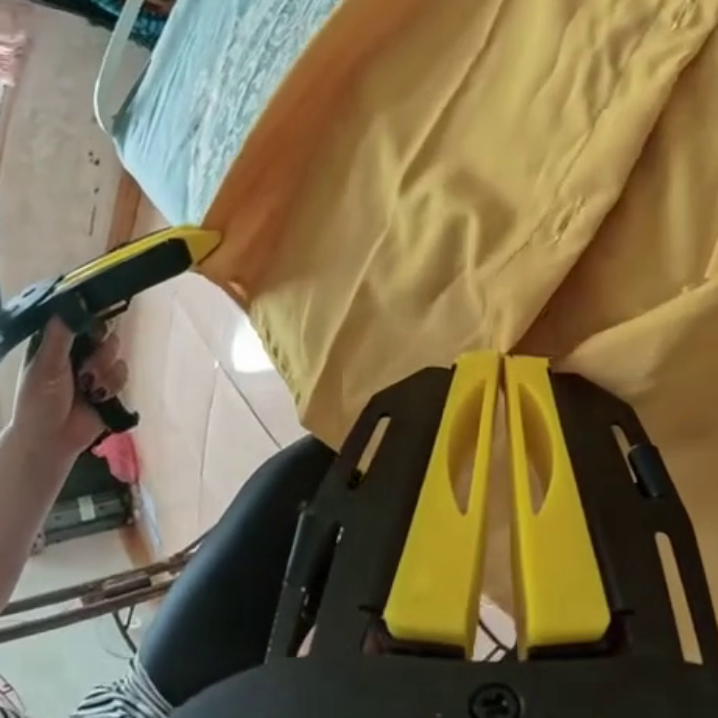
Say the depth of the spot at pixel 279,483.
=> The camera is 14.2 inches from the spot at pixel 279,483.
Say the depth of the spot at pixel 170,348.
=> The camera is 101.0 inches from the spot at pixel 170,348.
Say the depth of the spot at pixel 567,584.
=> The camera is 2.3 inches from the spot at pixel 567,584.
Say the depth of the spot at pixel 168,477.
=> The camera is 108.1 inches from the spot at pixel 168,477.
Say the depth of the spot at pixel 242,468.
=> The camera is 73.8 inches from the spot at pixel 242,468.
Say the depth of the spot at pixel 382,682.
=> The camera is 1.9 inches from the spot at pixel 382,682.
